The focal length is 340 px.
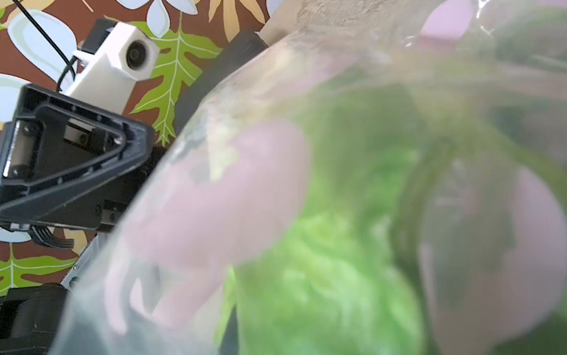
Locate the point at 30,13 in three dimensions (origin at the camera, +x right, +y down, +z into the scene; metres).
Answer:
(-0.398, -0.238, 0.474)

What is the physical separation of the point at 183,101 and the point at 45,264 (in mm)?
422

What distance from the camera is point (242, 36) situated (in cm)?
50.8

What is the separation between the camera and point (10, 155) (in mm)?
163

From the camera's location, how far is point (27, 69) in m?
0.50

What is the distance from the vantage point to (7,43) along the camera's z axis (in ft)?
1.56

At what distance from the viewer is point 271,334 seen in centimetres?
8.3

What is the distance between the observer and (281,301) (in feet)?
0.28

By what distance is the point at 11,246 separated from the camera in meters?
0.61

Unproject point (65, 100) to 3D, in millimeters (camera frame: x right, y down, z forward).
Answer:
(-120, -39, 173)

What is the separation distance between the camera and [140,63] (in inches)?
9.85

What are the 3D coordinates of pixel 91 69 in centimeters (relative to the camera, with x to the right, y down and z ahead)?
(-13.9, -7.2, 22.6)

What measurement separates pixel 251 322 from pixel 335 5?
1.689 ft

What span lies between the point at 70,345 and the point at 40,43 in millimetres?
560

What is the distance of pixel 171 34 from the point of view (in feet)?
1.96
